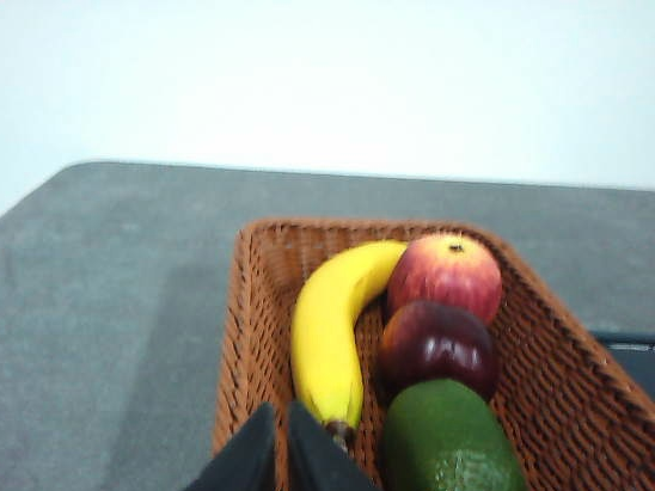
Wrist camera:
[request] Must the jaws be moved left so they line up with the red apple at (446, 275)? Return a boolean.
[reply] False
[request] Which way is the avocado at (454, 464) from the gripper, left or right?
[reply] I'm going with right.
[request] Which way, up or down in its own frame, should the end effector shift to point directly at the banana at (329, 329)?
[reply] In the gripper's own frame, the vertical direction toward the banana at (329, 329) is down.
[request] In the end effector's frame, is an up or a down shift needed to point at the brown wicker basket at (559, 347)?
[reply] For pointing at the brown wicker basket at (559, 347), the required vertical shift in the gripper frame is down.
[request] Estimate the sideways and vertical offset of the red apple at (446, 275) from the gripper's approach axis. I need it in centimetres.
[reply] To line the gripper up with the red apple at (446, 275) in its own frame, it should move 10 centimetres right and 4 centimetres down.
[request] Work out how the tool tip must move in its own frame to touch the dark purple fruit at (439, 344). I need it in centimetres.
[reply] The TCP reaches the dark purple fruit at (439, 344) after a tool-frame translation of 8 centimetres right, 6 centimetres down and 15 centimetres forward.
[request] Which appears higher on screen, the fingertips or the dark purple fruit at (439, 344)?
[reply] In the photo, the dark purple fruit at (439, 344) appears higher than the fingertips.
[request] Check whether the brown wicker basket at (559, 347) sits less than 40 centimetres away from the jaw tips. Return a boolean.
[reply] True
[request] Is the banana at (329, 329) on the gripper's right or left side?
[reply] Looks like right.
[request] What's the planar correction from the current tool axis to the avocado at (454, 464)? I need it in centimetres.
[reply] The in-plane displacement from the gripper axis to the avocado at (454, 464) amounts to 7 centimetres right and 7 centimetres down.
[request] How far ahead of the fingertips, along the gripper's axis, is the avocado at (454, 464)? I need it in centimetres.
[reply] The avocado at (454, 464): 7 centimetres.
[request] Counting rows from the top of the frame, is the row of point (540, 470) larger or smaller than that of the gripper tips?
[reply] The row number is larger for point (540, 470).
